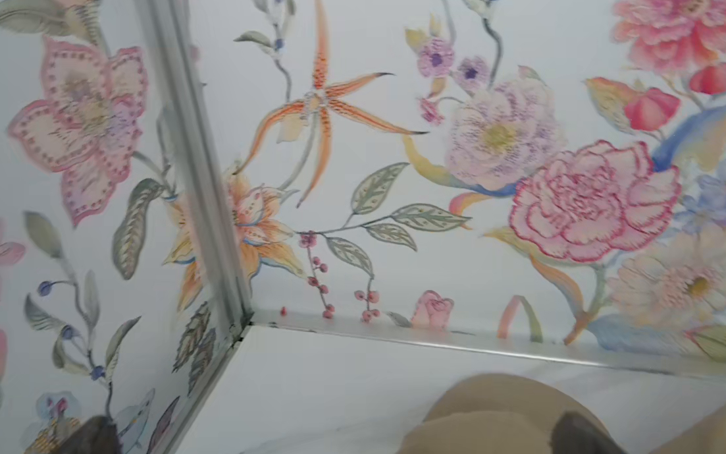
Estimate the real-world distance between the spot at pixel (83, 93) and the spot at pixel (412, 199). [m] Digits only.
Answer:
0.353
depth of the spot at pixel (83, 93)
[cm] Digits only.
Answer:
39.7
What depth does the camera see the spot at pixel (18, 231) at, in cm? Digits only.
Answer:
34.5
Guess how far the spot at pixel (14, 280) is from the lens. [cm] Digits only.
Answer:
34.4
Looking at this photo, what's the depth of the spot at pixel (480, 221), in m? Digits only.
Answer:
0.508
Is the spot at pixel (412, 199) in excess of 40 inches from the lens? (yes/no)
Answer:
No
